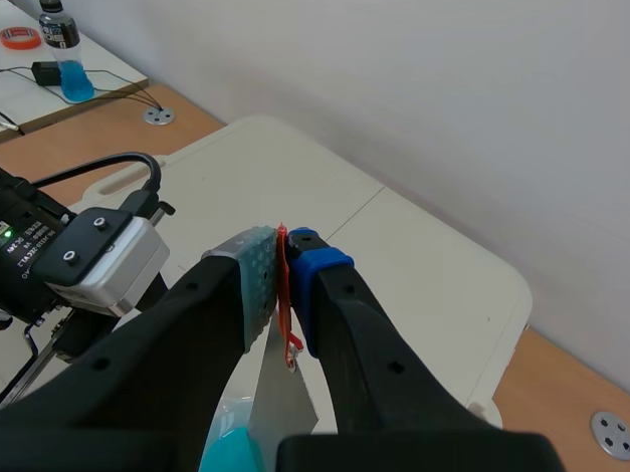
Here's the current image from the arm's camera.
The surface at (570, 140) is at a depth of 55.3 centimetres.
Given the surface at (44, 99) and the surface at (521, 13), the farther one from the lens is the surface at (44, 99).
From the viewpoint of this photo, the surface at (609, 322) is 68.1 centimetres away.
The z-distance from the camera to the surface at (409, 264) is 54.1 centimetres.
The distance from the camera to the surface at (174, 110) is 101.1 centimetres.
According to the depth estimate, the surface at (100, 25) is 109.1 centimetres from the camera.
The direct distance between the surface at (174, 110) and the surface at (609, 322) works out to 105.7 centimetres.
